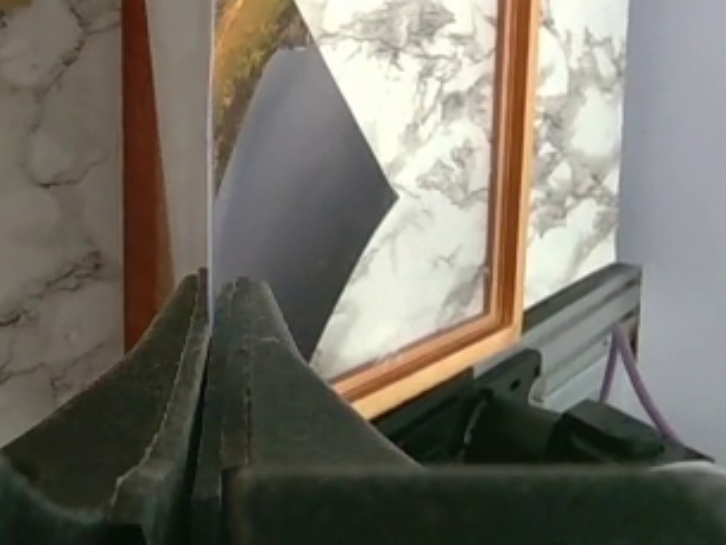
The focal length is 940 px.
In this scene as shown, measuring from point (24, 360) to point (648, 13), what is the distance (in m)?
0.636

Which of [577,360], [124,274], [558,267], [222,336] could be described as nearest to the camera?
[222,336]

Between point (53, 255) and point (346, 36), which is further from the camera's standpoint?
point (346, 36)

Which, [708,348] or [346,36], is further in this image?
[708,348]

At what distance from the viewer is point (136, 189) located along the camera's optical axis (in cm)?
35.9

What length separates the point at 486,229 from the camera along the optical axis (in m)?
0.624

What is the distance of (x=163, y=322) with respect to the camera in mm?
118

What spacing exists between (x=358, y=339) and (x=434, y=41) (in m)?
0.175

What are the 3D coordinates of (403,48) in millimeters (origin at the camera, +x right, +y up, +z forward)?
(22, 123, 508)

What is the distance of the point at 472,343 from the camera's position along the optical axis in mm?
600

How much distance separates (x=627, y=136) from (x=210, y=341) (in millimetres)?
771

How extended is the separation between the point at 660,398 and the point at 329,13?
1.882 ft

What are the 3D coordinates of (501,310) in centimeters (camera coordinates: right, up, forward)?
(9.0, -2.4, 63.6)

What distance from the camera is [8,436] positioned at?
0.333 metres

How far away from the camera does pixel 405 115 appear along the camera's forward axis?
52.1 centimetres

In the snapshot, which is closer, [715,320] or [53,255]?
[53,255]

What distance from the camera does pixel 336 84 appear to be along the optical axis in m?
0.463

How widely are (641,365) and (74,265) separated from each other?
657 millimetres

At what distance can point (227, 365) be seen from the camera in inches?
4.08

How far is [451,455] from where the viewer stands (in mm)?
609

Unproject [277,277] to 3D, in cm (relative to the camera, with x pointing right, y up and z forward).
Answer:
(-4.1, -0.2, 43.5)

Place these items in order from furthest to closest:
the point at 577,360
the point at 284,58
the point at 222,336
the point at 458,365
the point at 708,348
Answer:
the point at 708,348
the point at 577,360
the point at 458,365
the point at 284,58
the point at 222,336

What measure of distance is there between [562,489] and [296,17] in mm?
411
